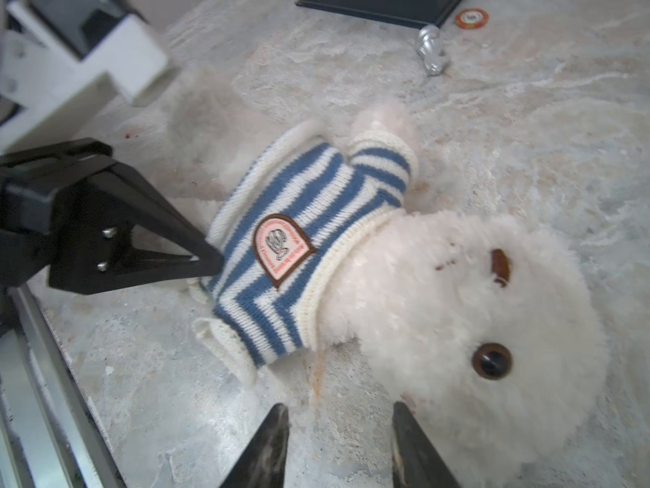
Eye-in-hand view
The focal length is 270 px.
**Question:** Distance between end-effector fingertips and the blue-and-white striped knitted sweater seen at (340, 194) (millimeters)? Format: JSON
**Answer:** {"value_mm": 112}

